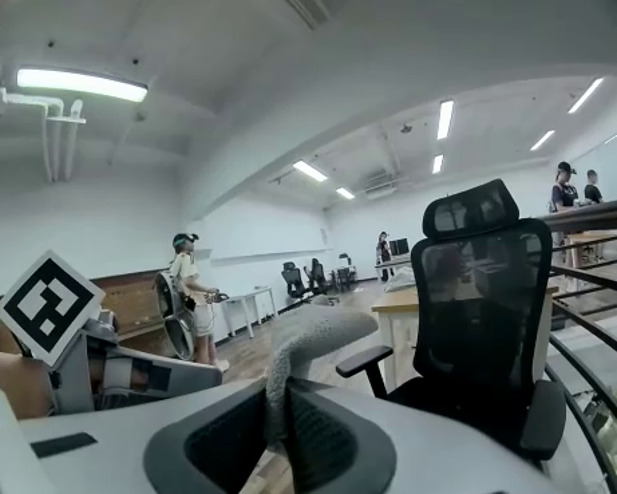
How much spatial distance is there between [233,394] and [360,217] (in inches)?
259.07

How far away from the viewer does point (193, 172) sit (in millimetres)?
2747

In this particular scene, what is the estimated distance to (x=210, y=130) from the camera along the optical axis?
2481 mm

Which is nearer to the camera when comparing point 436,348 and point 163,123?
point 436,348

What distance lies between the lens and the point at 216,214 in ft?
11.433

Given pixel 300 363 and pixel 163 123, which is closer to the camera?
pixel 300 363

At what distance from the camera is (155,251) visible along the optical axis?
2438mm

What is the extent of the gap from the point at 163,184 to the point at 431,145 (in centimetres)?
585.2

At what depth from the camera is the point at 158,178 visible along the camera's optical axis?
267.9cm

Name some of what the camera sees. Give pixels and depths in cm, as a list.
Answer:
- cloth (301, 336): 10.1 cm

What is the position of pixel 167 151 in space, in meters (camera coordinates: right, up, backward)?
(-2.041, 1.518, -2.531)

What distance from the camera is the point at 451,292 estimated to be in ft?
2.173

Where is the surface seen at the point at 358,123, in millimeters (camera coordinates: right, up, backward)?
(464, 1118, -1742)

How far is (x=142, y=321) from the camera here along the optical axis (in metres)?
1.816

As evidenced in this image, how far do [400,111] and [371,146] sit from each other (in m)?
3.042

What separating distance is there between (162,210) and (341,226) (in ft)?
16.730

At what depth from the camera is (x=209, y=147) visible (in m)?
2.522

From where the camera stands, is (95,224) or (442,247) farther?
(95,224)
